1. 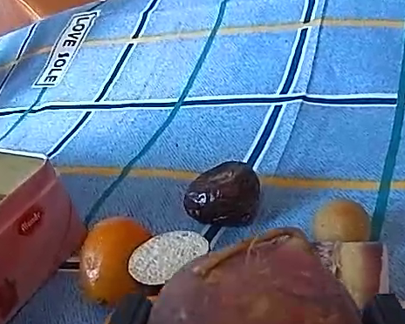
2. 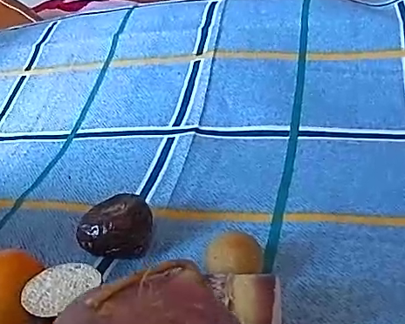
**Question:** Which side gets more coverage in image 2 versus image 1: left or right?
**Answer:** Right

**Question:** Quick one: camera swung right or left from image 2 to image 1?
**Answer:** Left

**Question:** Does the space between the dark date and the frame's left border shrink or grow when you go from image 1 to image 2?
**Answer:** Shrink

